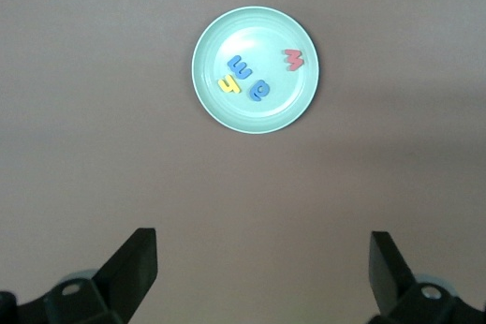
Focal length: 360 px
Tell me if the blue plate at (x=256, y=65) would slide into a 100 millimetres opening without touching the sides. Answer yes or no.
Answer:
No
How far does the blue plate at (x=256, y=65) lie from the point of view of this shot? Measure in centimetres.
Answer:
58.4 centimetres
